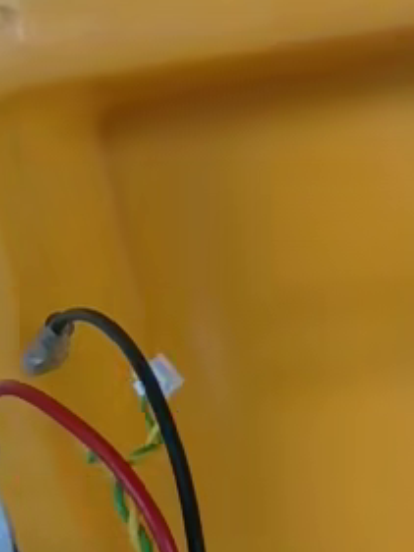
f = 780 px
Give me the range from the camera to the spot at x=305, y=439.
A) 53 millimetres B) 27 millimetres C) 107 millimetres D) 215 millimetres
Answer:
D
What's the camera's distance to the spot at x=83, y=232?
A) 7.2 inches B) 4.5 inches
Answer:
A
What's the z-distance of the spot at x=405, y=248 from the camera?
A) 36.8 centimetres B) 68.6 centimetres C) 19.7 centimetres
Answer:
C
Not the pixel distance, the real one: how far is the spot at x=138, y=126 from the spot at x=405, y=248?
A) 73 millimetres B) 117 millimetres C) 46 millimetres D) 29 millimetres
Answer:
A
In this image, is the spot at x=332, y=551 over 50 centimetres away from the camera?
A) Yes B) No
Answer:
B
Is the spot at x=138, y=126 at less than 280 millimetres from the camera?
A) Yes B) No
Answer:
A
